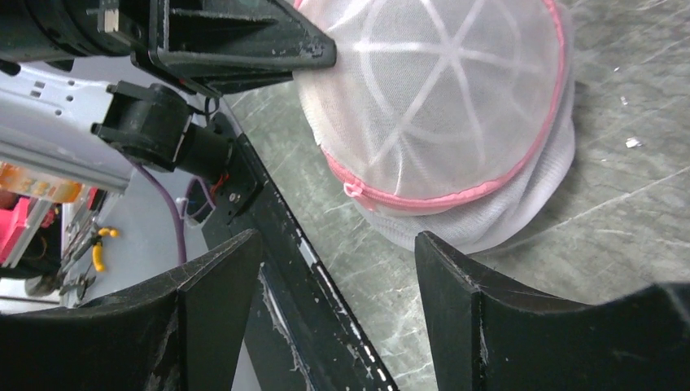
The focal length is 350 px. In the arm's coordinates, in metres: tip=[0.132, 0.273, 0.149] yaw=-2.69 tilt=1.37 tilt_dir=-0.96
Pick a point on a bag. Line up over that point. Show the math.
Bag: at (439, 103)
Where the gripper would land: (463, 287)
Error right in the image: about 0.041 m (measured in the arm's xy plane; from this camera angle, the point appears left of the landing spot)
Error up in the image: about 0.070 m
Image right, in the arm's axes = (cos(yaw), sin(yaw)) = (cos(-2.69), sin(-2.69)) = (-0.900, -0.436)
Image up, in the arm's axes = (-sin(yaw), cos(yaw)) = (0.436, -0.900)
Move = error right * image right + error up * image up = 0.041 * (-0.900, -0.436) + 0.070 * (0.436, -0.900) = (-0.006, -0.081) m
Goal = tip + move = (0.132, 0.273) + (-0.006, -0.081) = (0.126, 0.192) m
Length of the move = sqrt((-0.006)^2 + (-0.081)^2) = 0.081 m
Lined up before the move (within 0.02 m)? 0.081 >= 0.02, so no
